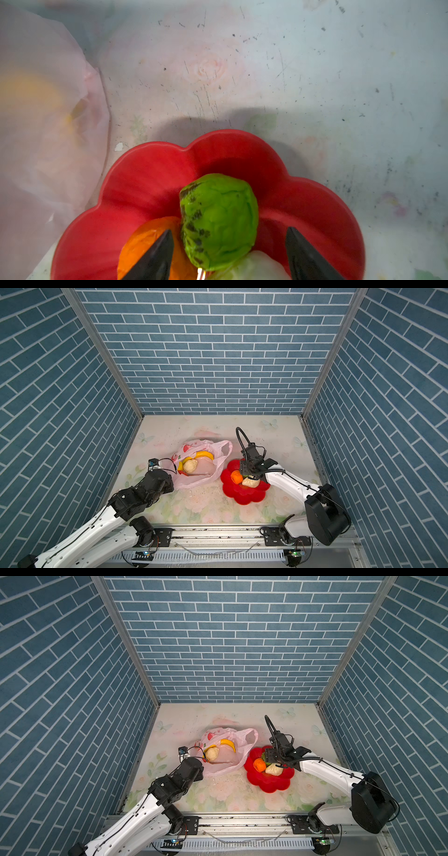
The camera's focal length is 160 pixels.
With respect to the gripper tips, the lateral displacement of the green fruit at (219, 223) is 4 millimetres to the left.
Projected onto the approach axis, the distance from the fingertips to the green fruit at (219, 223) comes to 11 millimetres.
